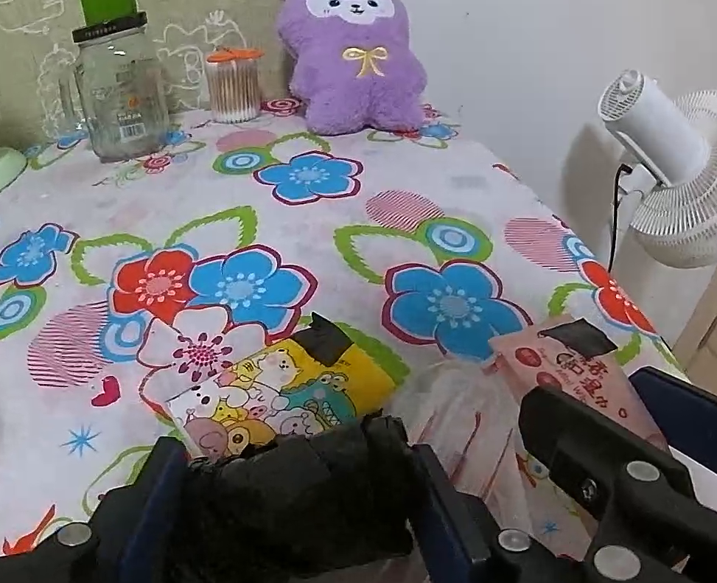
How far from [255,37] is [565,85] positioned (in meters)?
0.45

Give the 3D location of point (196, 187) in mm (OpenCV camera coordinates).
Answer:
(-124, -83, 332)

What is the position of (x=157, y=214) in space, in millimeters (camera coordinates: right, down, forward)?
(-143, -58, 302)

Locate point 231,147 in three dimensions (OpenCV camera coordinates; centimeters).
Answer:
(-11.4, -13.6, 39.5)

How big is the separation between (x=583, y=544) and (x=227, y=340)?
0.18 meters

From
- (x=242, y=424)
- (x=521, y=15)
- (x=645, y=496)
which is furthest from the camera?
(x=521, y=15)

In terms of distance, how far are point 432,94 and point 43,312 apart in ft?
1.74

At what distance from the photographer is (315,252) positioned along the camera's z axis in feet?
0.87

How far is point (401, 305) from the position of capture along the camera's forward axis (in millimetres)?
233

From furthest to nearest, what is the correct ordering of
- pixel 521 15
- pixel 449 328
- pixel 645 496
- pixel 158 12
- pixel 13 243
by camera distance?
pixel 521 15 → pixel 158 12 → pixel 13 243 → pixel 449 328 → pixel 645 496

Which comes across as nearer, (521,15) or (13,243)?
(13,243)

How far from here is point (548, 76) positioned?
1.901 feet

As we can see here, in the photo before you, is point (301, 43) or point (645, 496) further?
point (301, 43)

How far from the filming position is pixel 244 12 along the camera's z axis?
447 millimetres

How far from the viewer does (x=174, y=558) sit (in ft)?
0.30

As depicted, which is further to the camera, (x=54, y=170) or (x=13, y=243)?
(x=54, y=170)

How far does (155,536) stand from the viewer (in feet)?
0.25

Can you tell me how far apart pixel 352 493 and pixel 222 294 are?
0.536ft

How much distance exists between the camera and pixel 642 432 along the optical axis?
0.11 m

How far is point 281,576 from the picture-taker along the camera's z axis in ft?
0.34

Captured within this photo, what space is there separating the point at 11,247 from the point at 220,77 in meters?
0.27

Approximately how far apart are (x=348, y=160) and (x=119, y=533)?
34.2 centimetres

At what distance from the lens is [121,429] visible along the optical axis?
0.17 meters
